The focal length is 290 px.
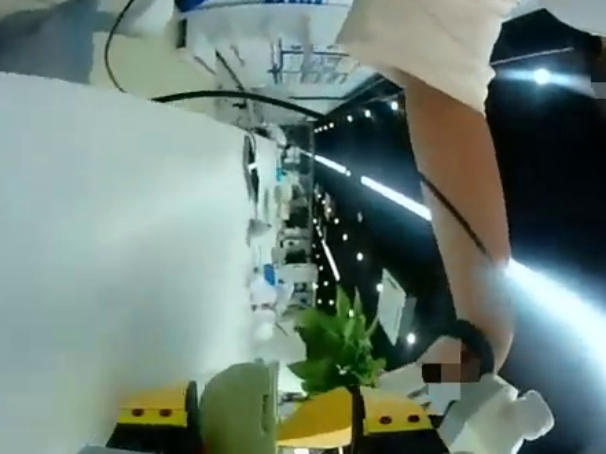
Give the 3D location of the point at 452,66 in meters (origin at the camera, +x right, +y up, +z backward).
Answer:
(0.127, 0.138, -0.195)

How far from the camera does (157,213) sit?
0.549ft

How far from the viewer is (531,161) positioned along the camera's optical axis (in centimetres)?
194.3

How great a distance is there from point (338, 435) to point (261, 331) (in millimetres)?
656

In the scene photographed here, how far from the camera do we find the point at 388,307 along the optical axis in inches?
166.59

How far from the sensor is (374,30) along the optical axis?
0.645 ft

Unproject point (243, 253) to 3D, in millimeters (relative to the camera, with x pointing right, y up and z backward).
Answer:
(-117, -51, -567)

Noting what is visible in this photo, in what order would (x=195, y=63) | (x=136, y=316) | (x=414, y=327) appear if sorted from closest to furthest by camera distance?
(x=136, y=316) → (x=195, y=63) → (x=414, y=327)

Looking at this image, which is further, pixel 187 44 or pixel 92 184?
pixel 187 44

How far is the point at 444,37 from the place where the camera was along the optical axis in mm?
180

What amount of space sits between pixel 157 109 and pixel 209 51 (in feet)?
7.711

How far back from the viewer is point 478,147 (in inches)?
8.06

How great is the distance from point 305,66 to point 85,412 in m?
4.141

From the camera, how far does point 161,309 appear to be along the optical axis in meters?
0.166

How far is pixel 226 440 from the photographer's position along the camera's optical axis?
0.267 ft

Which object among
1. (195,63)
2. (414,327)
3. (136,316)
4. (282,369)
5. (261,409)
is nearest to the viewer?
(261,409)

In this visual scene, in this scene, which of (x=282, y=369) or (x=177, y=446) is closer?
(x=177, y=446)

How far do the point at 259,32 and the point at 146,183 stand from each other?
93.65 inches

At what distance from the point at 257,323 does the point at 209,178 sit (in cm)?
52.5

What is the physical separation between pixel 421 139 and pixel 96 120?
0.759 ft

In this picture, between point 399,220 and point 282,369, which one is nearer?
point 282,369

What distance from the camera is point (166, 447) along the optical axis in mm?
54

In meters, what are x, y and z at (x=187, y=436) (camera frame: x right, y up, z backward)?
(-0.032, -0.059, -0.062)
